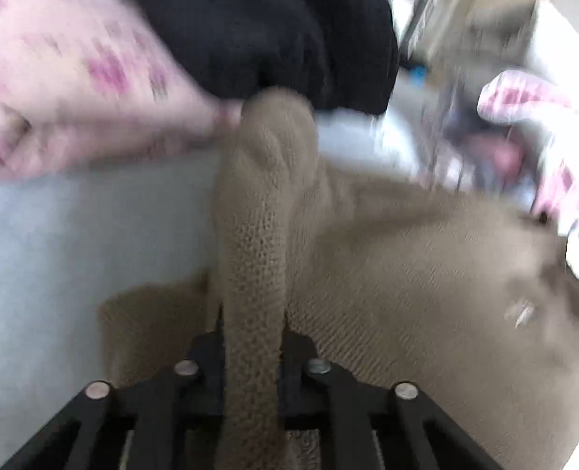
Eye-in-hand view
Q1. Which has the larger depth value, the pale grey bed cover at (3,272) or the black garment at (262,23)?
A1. black garment

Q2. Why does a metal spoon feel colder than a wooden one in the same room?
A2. Metal conducts heat away from your hand faster than wood does.

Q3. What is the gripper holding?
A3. The gripper is pinching a fold of brown cloth.

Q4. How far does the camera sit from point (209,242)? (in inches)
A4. 8.4

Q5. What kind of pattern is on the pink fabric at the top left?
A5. Floral

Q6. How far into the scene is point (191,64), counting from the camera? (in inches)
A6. 9.0

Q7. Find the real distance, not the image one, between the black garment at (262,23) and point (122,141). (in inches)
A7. 6.5

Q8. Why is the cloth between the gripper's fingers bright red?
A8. It isn't bright red; the cloth between the fingers is brown.

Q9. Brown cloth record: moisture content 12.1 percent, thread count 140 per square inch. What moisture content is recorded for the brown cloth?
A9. The brown cloth's recorded moisture content is 12.1 percent.

